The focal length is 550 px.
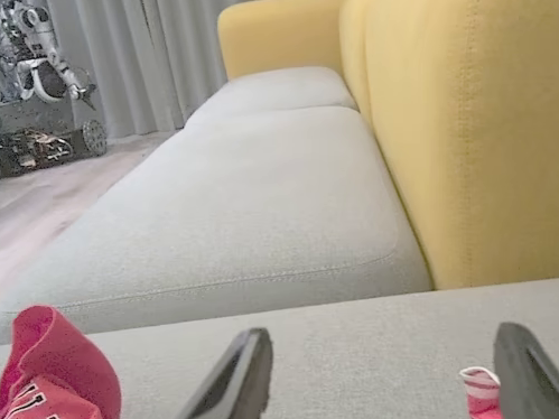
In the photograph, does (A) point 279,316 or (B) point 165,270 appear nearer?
(A) point 279,316

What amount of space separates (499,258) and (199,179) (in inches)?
22.31

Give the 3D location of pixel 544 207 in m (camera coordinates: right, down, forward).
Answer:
(0.279, -0.005, 0.556)

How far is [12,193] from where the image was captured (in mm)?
2898

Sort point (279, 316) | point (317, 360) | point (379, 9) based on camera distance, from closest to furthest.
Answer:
point (317, 360) → point (279, 316) → point (379, 9)

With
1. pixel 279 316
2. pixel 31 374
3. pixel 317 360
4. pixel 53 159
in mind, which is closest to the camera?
pixel 31 374

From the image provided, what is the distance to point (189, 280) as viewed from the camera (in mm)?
687

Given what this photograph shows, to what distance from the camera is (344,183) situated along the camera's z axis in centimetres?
89.5

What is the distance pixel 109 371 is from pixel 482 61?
0.432m

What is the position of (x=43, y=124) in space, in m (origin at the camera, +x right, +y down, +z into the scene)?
(-1.298, -0.451, 3.449)

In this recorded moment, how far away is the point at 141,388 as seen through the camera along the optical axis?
404 mm

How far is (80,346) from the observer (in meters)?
0.289

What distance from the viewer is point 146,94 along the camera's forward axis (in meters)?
3.922

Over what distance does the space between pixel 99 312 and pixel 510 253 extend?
1.589ft

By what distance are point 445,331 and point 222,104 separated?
1.778 metres

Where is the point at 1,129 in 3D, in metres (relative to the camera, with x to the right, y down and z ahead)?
(-1.477, -0.411, 3.356)

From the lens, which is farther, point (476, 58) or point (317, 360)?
point (476, 58)

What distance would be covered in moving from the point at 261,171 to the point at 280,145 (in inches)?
7.43

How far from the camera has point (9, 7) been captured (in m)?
3.451

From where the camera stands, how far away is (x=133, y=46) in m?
3.831

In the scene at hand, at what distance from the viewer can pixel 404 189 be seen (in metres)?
0.871

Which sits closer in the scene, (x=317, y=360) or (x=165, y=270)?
(x=317, y=360)

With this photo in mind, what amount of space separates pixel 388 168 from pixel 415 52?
434 mm
